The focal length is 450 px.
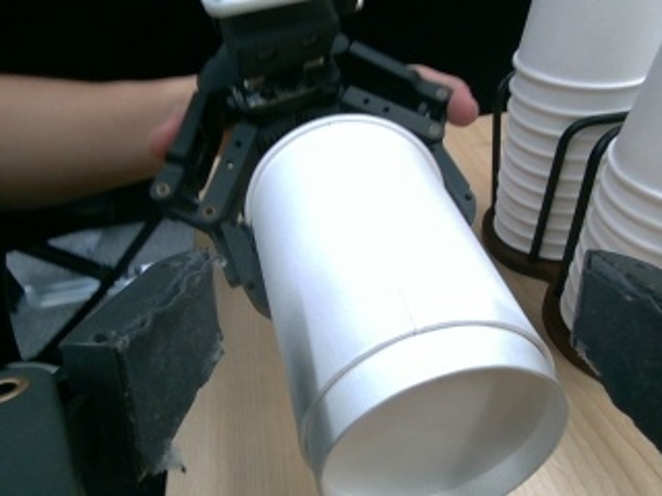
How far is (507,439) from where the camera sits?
0.368 feet

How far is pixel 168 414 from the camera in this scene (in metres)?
0.08

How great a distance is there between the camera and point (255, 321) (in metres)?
0.34

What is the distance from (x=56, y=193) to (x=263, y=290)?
262mm

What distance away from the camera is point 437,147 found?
20.0cm

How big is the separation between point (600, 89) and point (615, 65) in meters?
0.01

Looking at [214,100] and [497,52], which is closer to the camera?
[214,100]

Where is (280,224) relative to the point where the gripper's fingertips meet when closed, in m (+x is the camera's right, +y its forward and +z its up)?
(-0.032, 0.031, 0.014)

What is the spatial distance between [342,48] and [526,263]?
0.718 feet

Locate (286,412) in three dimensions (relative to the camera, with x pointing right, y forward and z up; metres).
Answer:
(-0.027, 0.278, -0.101)

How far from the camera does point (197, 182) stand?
20.5 cm

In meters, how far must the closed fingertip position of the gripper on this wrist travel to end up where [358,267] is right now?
0.009

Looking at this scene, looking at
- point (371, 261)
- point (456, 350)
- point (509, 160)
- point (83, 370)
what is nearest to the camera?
point (83, 370)

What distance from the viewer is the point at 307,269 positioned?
12.4 cm

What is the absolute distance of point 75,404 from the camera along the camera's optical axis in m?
0.06

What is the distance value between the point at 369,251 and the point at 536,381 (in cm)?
5.0

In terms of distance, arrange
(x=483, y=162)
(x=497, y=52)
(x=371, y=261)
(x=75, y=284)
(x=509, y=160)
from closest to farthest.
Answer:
(x=371, y=261), (x=509, y=160), (x=483, y=162), (x=497, y=52), (x=75, y=284)

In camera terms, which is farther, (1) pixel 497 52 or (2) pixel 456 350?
(1) pixel 497 52

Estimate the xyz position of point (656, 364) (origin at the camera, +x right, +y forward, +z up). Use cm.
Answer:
(5.3, 7.0, -1.9)

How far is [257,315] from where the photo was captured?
0.35m

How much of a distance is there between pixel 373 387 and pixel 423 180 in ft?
0.24

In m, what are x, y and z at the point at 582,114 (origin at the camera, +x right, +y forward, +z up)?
(0.153, 0.263, 0.081)

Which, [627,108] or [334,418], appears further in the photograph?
[627,108]

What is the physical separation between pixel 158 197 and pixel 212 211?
0.94 inches

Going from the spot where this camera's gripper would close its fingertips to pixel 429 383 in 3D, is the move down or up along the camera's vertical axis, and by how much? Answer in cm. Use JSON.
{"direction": "down", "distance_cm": 2.1}

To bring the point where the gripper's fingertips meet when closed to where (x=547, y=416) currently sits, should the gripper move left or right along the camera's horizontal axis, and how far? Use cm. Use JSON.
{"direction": "right", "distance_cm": 3.8}

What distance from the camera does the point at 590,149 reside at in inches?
10.76
